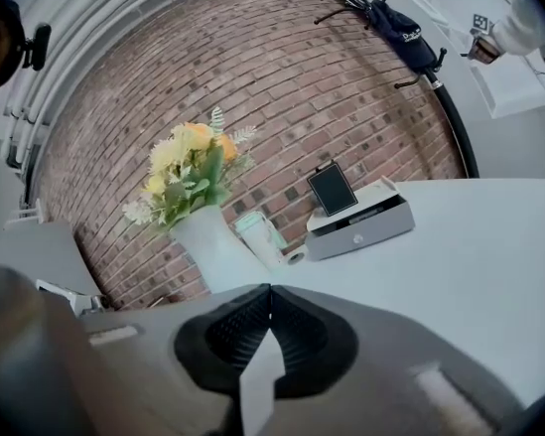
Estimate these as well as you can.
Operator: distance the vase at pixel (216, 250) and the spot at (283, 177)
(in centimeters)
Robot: ~39.8 centimetres.
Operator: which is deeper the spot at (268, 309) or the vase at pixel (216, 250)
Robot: The vase at pixel (216, 250).
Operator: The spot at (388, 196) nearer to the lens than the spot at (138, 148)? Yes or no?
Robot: Yes.
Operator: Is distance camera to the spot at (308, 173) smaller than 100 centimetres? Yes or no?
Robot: Yes.
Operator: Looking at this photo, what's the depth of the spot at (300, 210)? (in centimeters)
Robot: ~53.2 centimetres.
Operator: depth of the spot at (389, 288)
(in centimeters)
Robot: ~18.8 centimetres.
